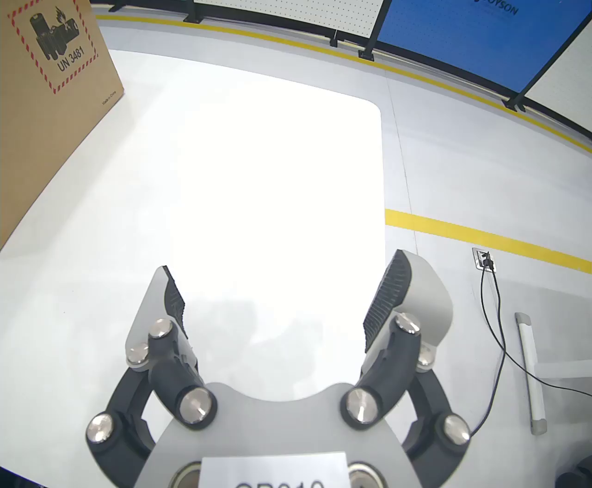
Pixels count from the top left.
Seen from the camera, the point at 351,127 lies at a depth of 37 cm.
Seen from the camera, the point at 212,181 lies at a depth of 29 cm.
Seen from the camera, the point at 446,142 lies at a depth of 148 cm.
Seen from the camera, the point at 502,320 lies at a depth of 99 cm.
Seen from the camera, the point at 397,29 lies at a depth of 166 cm.
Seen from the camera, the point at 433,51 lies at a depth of 175 cm.
